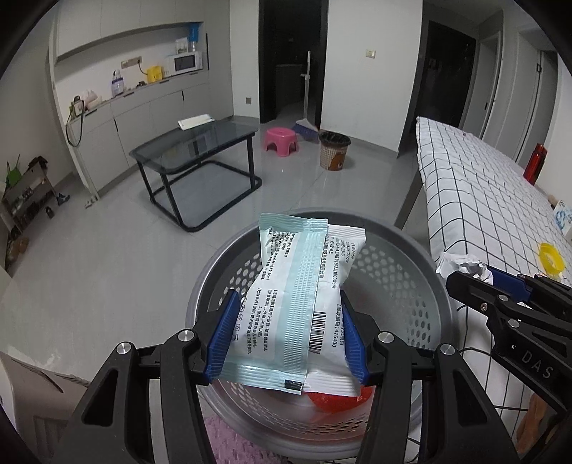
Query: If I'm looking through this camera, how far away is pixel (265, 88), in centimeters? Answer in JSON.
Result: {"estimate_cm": 222.8}
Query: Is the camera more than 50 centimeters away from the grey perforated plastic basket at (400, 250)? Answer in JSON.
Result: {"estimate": false}
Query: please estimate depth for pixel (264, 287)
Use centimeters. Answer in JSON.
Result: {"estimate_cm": 10.5}
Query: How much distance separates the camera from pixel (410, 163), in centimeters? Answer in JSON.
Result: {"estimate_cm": 197.4}
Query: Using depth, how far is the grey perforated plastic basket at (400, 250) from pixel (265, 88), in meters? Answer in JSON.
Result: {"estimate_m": 2.760}
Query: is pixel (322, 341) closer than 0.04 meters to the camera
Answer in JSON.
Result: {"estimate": false}
